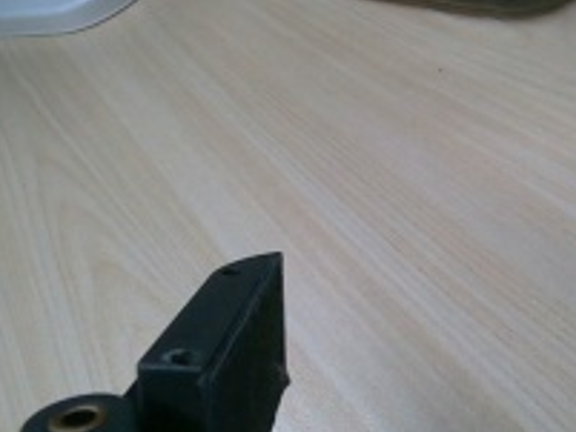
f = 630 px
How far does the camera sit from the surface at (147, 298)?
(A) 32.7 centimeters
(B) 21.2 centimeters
B
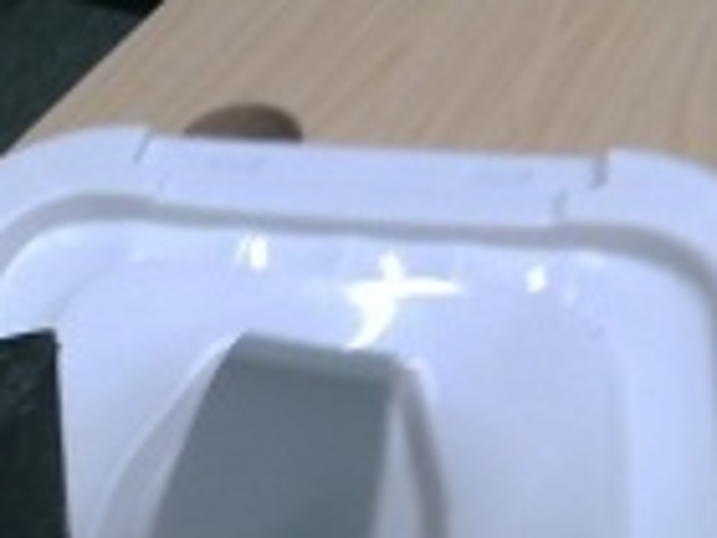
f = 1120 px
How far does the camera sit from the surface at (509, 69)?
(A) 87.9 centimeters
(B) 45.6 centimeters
B
